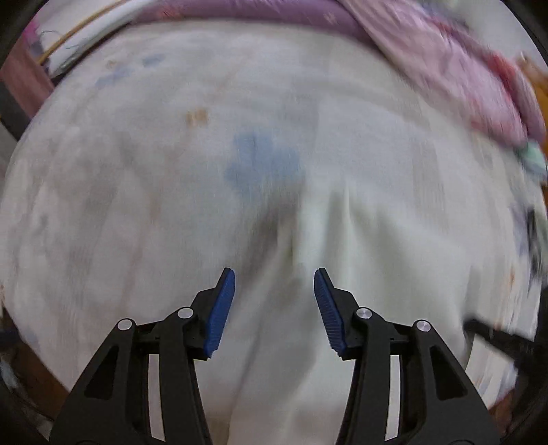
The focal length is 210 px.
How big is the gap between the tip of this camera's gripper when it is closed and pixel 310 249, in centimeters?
8.4

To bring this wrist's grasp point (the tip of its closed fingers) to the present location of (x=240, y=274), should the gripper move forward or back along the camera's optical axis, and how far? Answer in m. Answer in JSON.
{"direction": "forward", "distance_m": 0.067}

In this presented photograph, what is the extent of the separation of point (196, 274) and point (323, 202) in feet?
0.505

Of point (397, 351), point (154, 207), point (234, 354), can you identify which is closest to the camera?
point (397, 351)

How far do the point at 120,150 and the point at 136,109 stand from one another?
0.316ft

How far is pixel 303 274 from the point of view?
0.199m

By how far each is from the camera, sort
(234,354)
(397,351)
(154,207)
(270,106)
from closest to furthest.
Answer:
(397,351)
(234,354)
(154,207)
(270,106)

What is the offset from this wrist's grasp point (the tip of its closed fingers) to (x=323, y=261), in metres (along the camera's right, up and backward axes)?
(0.047, -0.005, -0.069)

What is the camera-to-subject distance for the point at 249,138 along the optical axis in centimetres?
25.6

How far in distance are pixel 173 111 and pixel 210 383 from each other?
0.366 metres

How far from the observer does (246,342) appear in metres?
0.175

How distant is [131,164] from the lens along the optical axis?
0.769 feet

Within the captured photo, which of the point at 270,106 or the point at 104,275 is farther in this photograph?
the point at 270,106

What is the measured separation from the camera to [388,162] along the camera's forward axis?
0.852ft

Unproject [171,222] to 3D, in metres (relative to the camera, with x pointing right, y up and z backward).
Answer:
(-0.114, -0.002, -0.209)

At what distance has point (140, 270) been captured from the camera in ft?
0.618

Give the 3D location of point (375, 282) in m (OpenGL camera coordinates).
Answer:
(0.103, -0.064, -0.194)

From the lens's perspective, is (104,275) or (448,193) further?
(448,193)

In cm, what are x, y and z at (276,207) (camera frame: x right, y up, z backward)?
(0.0, 1.4, -22.4)

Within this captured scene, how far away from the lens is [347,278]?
192 millimetres

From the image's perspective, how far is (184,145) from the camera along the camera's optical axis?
0.249m

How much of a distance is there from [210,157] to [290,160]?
0.098 metres

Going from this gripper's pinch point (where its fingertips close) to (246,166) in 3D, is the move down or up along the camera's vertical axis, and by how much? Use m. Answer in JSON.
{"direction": "up", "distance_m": 0.098}

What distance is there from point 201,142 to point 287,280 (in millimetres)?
201

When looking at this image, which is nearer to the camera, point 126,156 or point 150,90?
point 126,156

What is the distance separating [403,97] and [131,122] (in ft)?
1.761

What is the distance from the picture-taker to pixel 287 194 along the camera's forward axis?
230 millimetres
